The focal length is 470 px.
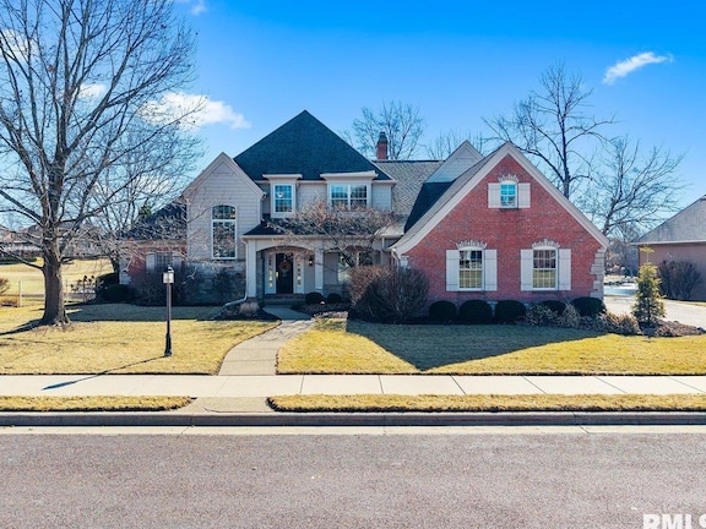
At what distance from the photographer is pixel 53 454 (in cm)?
600

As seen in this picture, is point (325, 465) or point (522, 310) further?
point (522, 310)

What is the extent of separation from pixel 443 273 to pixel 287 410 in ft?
36.9

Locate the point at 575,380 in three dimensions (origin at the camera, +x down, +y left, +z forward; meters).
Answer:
(2.21, -4.26, 9.16)

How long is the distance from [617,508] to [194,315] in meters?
16.8

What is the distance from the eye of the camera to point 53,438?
6581 mm

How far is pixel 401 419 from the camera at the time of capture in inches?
281

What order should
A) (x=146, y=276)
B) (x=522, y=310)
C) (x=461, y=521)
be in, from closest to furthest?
(x=461, y=521) < (x=522, y=310) < (x=146, y=276)

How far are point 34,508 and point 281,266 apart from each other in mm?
19599

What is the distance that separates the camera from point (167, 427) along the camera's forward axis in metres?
7.05

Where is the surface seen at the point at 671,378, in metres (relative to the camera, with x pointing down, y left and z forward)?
(2.21, -6.14, 9.25)

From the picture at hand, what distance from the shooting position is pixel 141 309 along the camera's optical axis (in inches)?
827

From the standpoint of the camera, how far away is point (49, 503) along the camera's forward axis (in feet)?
15.7

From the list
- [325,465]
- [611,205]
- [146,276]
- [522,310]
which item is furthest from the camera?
[611,205]

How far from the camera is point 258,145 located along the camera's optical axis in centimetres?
2555

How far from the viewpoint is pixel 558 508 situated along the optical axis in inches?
184

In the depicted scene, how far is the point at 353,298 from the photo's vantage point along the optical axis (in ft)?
56.9

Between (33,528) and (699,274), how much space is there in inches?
1336

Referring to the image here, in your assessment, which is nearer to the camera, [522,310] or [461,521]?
[461,521]

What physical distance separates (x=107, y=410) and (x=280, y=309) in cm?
1333

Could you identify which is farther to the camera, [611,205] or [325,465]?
[611,205]

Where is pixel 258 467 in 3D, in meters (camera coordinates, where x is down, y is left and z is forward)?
(2.38, 1.12, 5.63)

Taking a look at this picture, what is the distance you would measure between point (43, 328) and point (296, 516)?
14.2 metres
